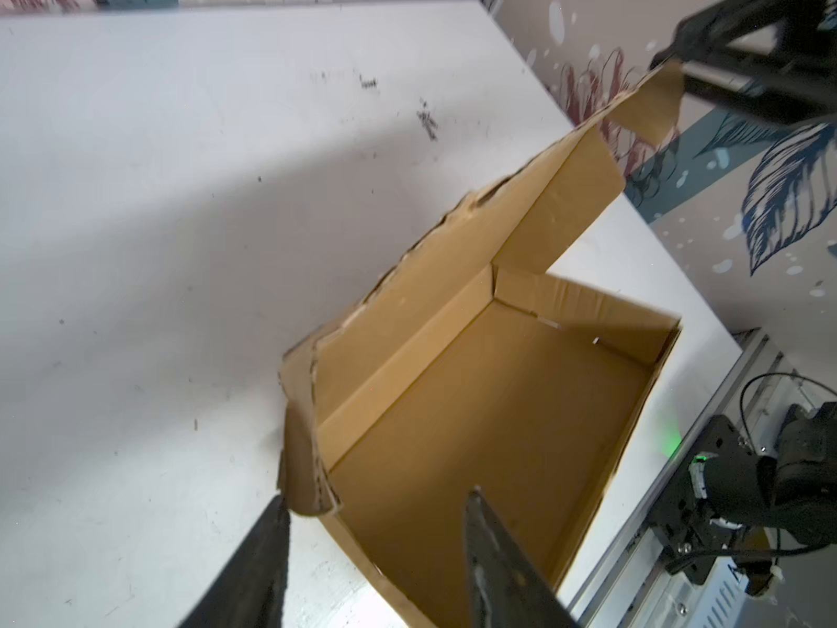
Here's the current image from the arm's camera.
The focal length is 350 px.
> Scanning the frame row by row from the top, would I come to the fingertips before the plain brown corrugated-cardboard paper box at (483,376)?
no
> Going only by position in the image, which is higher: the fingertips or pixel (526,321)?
pixel (526,321)
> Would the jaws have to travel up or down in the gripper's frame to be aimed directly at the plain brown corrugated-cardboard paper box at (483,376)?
down
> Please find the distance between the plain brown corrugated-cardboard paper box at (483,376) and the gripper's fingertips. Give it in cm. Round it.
24 centimetres
